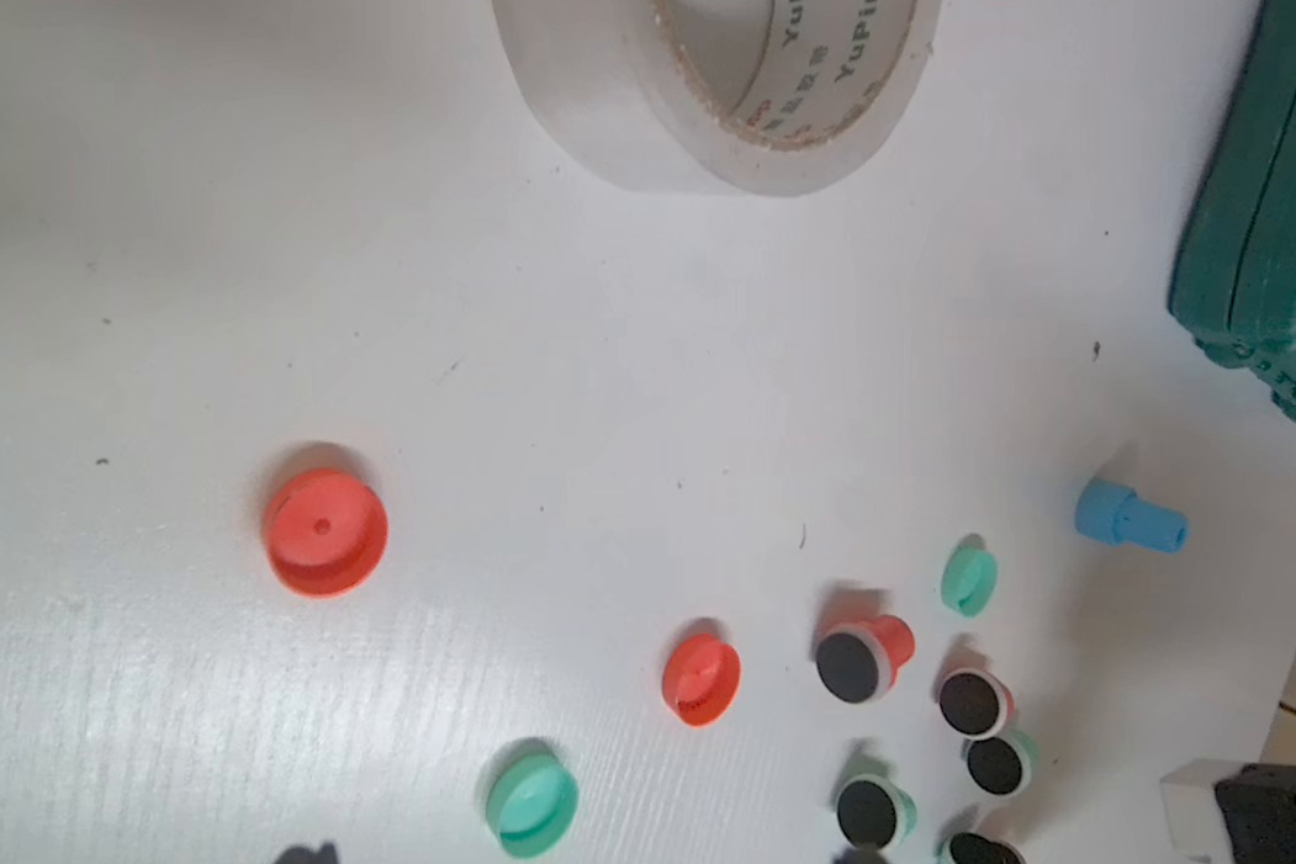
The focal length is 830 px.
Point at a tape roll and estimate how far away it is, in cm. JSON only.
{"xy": [830, 17], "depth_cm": 20.8}
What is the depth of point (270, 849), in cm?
19.8
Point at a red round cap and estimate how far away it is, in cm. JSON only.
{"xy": [329, 526], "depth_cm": 18.6}
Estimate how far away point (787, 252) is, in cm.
24.7
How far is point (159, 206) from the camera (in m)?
0.16
